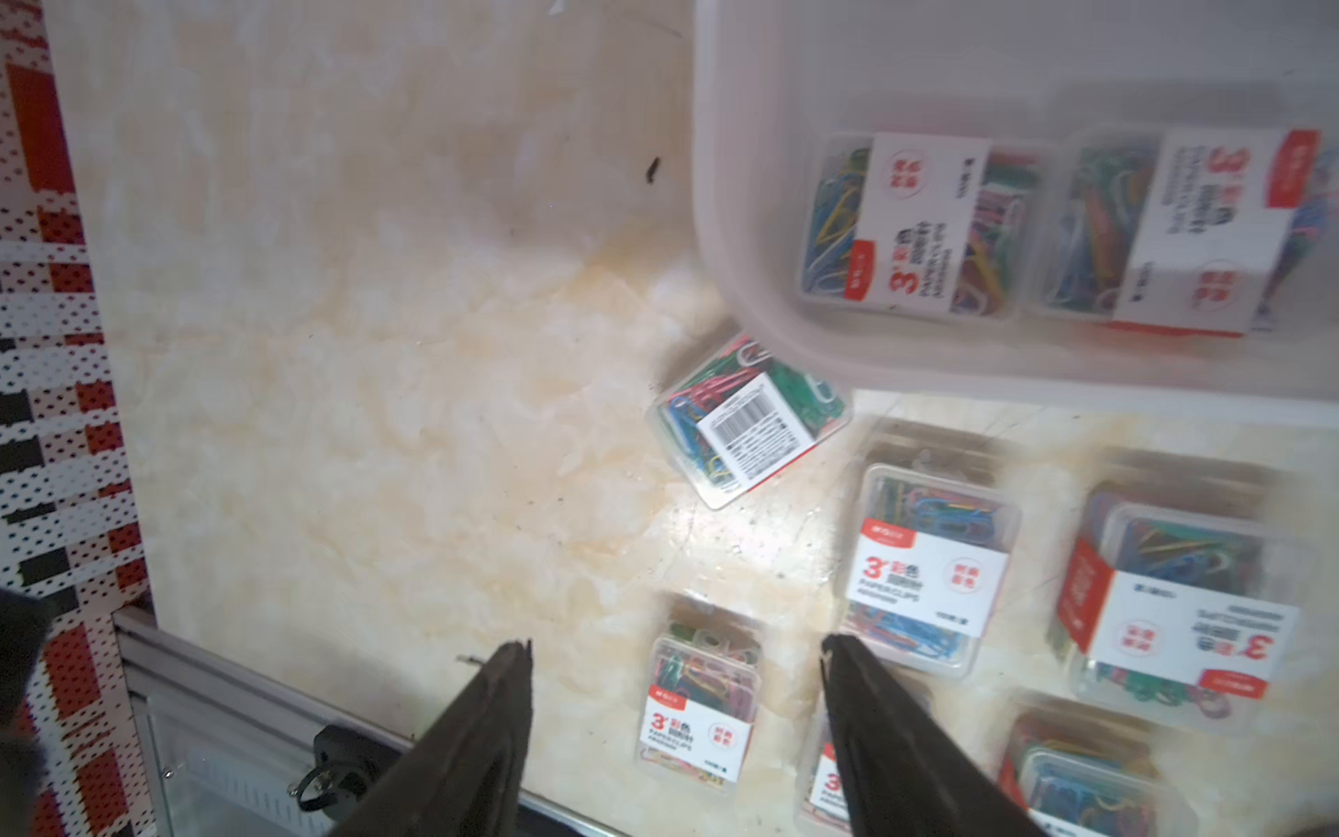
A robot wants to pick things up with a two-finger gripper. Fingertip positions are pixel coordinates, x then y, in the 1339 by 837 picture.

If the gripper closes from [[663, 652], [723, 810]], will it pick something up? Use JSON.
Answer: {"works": false, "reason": "finger_hits_object"}

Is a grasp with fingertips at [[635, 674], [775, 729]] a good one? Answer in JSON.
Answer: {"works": true}

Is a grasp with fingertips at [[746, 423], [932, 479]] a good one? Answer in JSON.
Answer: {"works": false, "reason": "finger_hits_object"}

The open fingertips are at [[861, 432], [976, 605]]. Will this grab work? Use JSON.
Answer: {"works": false, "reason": "finger_hits_object"}

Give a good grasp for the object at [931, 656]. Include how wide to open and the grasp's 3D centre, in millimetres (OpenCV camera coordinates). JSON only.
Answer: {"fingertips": [[817, 526], [1012, 580]], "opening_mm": 74, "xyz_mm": [95, 53, 189]}

